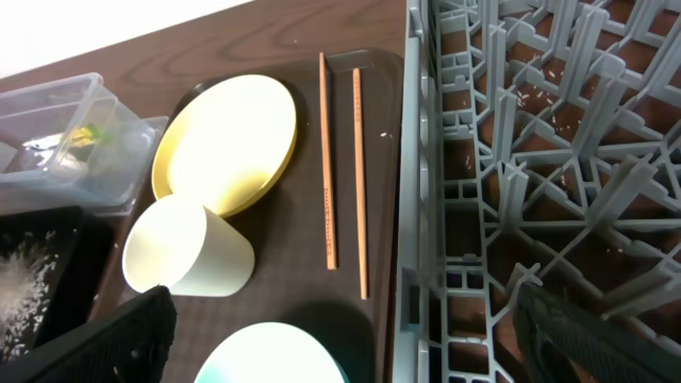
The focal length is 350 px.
How far should the end effector advance along its axis to be level with the cup seen at <187, 253> (mm)? Digits only.
135
How far from the tips of my gripper is the yellow plate seen at <226, 149> (mm)? Digits only.
335
Give me the side offset to the cup seen at <187, 253>, measured from the fingertips. (Unit: mm)
left by 109
